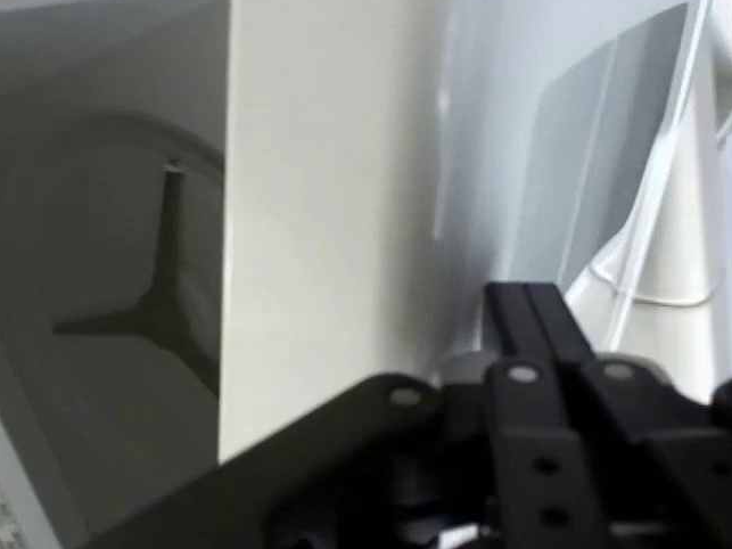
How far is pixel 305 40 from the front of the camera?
0.484 feet

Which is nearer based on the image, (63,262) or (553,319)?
(553,319)

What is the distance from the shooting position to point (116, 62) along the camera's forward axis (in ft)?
1.58

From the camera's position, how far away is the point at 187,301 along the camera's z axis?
1.769 feet

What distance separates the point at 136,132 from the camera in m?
0.50

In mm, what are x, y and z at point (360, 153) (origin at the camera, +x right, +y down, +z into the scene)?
(-1, -22, 149)

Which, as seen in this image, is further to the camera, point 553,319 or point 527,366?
point 553,319

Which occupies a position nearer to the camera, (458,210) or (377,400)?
(377,400)

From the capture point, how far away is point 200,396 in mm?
566

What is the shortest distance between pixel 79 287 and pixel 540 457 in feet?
1.75

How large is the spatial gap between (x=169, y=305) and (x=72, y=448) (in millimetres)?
182

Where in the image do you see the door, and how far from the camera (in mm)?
(328, 125), 150 mm

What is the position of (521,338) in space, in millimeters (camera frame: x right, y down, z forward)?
(27, 11, 143)

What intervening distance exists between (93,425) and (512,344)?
550 millimetres

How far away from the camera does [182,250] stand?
1.720ft

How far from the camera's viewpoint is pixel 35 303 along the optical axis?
24.08 inches

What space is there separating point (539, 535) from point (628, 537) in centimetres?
1.7

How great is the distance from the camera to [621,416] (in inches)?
4.62
